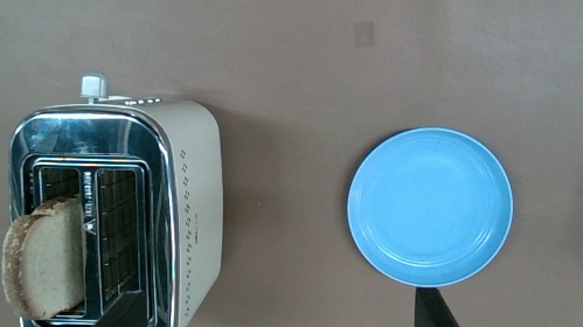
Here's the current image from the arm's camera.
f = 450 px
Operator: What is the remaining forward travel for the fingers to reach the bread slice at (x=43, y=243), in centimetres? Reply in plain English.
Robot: The forward distance from the fingertips along the tool axis to the bread slice at (x=43, y=243) is 21.5 centimetres.
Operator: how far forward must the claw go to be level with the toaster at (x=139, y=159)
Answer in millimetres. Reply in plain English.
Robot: The axial distance from the jaws to the toaster at (x=139, y=159) is 231 millimetres.
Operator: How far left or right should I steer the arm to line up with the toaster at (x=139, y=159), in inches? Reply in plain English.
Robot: I need to move sideways to line up with the toaster at (x=139, y=159), and the move is 5.6 inches to the left.
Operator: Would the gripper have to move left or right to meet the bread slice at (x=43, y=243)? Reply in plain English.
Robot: To center on the bread slice at (x=43, y=243), the arm must translate left.
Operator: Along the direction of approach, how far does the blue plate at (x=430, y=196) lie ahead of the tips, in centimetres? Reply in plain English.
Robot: The gripper's remaining advance to be level with the blue plate at (x=430, y=196) is 39.4 centimetres.
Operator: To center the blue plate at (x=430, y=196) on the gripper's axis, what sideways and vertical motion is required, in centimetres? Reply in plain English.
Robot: The alignment correction needed for the blue plate at (x=430, y=196) in the end effector's frame is 15.5 centimetres to the right and 5.7 centimetres down.
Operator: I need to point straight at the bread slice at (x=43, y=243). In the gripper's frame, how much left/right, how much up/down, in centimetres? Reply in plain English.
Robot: In the gripper frame, pointing the fingers straight at the bread slice at (x=43, y=243) calls for a shift of 22.1 centimetres to the left and 5.5 centimetres down.
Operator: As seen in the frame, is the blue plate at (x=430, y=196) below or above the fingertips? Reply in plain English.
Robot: In the frame, the blue plate at (x=430, y=196) is above the fingertips.
